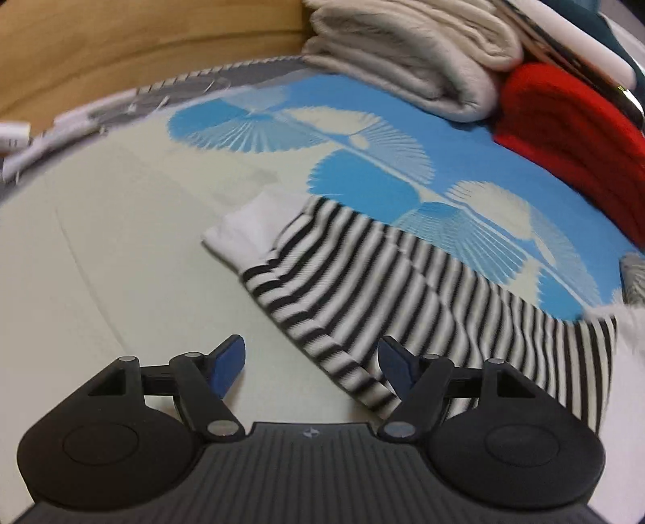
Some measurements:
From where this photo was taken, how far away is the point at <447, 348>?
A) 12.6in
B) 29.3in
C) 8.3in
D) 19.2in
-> C
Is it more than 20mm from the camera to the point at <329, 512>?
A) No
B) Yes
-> B
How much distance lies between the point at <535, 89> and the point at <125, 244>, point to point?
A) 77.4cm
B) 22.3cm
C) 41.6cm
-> A
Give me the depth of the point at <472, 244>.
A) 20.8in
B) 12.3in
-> B
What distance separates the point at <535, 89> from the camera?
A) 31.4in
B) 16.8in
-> B
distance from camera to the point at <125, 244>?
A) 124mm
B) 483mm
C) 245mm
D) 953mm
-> C
